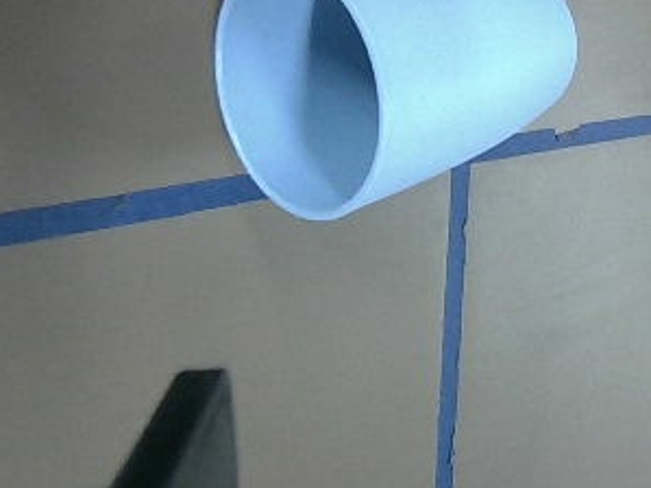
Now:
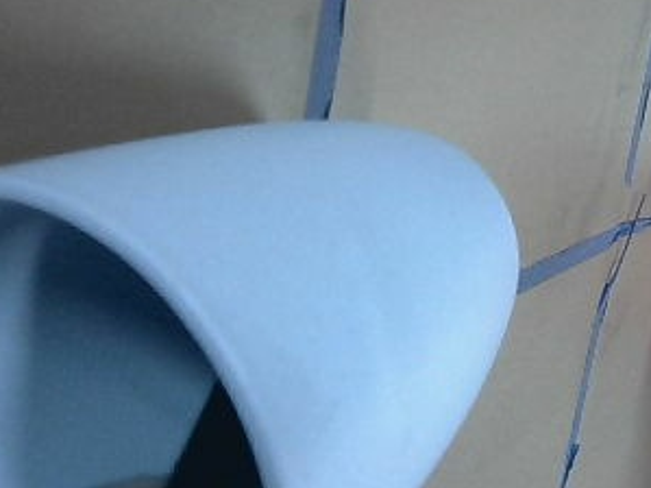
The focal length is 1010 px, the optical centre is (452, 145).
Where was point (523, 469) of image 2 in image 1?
out of view
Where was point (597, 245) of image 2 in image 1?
out of view
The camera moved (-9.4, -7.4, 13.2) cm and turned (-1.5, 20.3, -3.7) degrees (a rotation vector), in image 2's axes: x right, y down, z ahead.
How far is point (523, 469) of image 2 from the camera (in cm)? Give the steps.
Match in image 1: out of view, so can't triangulate
Depth by eye ~ 41.9 cm
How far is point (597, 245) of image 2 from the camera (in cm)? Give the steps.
Match in image 1: out of view, so can't triangulate
Depth by eye ~ 43.9 cm
